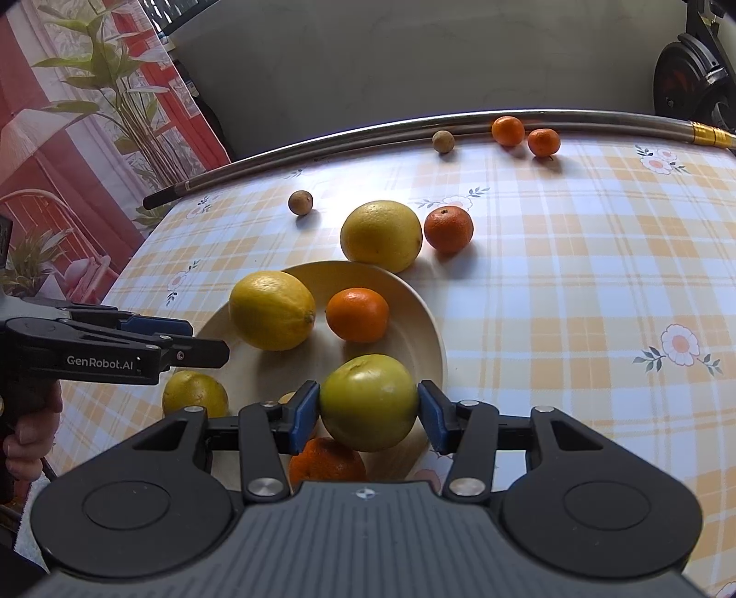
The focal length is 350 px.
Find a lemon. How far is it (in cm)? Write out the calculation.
Position in the image: (382, 233)
Endpoints: (344, 223), (421, 244)
Size in the image = √((421 − 344)² + (244 − 223)²) = 80 px
Actual size ≈ 5.7 cm
Distance from the camera = focal length × actual size / size in the image = 350 × 5.7 / 80 = 24.9 cm
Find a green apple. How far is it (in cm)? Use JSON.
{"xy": [369, 399], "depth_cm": 12.0}
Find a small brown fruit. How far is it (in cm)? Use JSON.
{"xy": [300, 202], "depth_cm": 34.6}
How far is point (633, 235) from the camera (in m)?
0.21
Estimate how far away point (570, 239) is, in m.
0.23
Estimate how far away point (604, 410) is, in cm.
14.7
